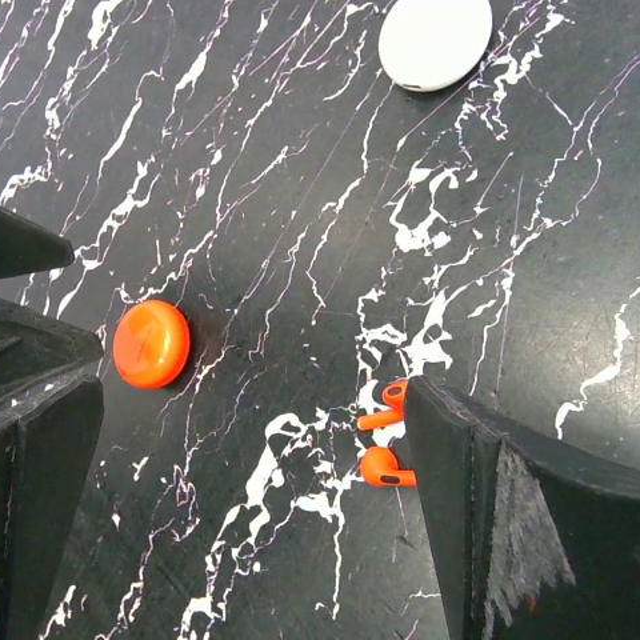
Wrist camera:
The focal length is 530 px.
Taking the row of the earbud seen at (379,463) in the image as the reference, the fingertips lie above it.
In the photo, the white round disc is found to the right of the gripper.
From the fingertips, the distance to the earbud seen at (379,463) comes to 9.2 cm.
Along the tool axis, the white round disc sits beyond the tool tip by 16.0 cm.
